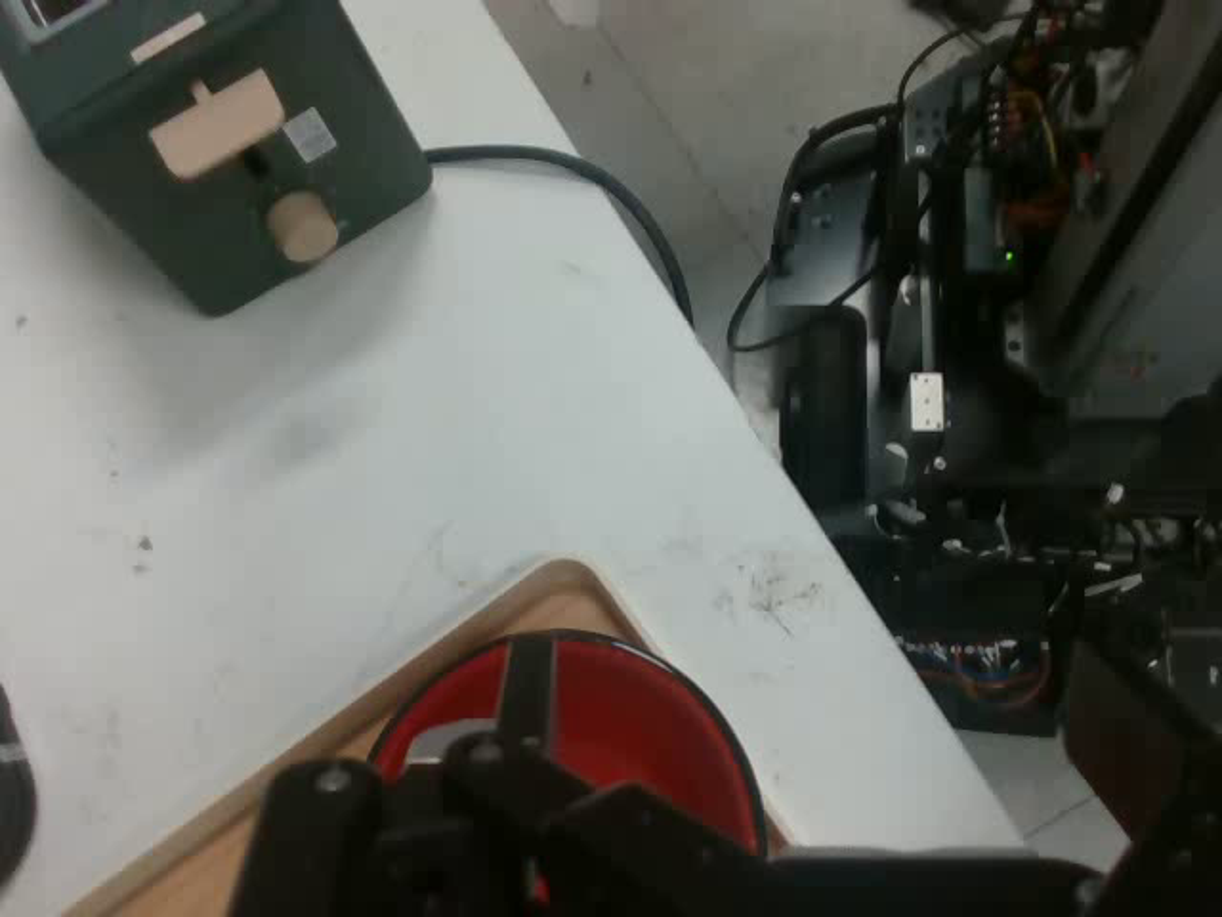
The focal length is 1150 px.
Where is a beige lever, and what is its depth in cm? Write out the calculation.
Pixel: (226, 123)
Opposite edges: (160, 152), (272, 86)
Size in the image = √((272 - 160)² + (152 - 86)²) = 130 px
True size ≈ 4.9 cm
Depth = focal length × true size / size in the image = 1150 × 4.9 / 130 = 43.3 cm
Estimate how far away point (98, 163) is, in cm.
45.6
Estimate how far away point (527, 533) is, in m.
0.528
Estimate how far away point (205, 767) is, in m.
0.515
